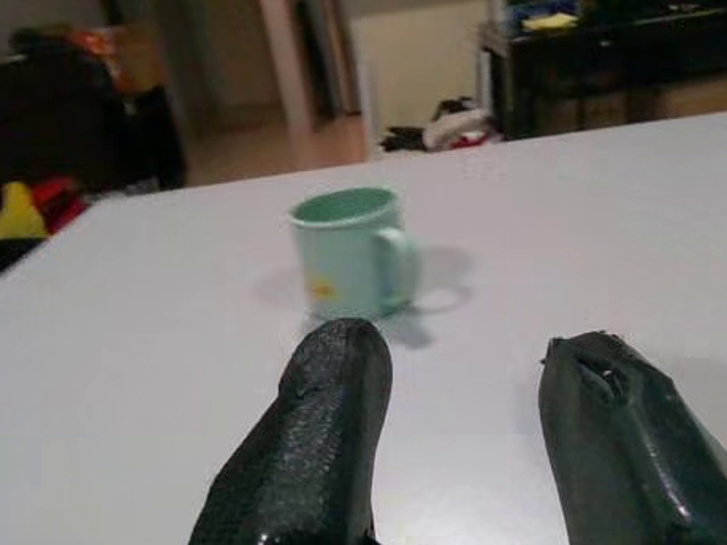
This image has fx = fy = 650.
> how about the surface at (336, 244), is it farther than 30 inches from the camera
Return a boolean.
False
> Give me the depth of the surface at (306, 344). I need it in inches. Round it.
Approximately 3 inches.
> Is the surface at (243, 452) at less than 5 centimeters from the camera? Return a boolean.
False
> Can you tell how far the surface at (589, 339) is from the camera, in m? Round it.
Approximately 0.09 meters.
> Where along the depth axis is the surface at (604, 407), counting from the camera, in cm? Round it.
Approximately 7 centimeters.
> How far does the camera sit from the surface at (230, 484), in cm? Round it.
Approximately 6 centimeters.
